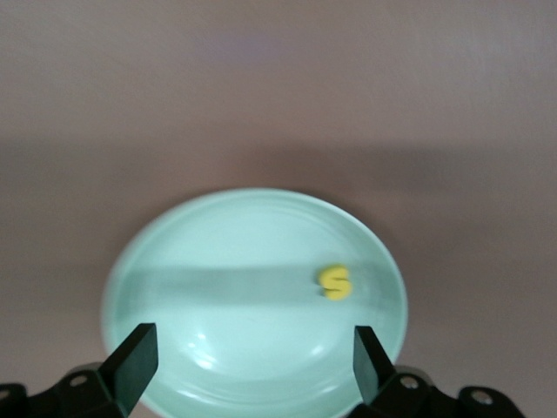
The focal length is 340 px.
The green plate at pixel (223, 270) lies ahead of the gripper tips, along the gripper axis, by 0.069 m.
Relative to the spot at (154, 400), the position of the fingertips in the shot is higher.
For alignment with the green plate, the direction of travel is left.
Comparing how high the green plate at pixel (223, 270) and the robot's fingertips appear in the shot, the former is higher.
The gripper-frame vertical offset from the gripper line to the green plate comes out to 0.011 m up.
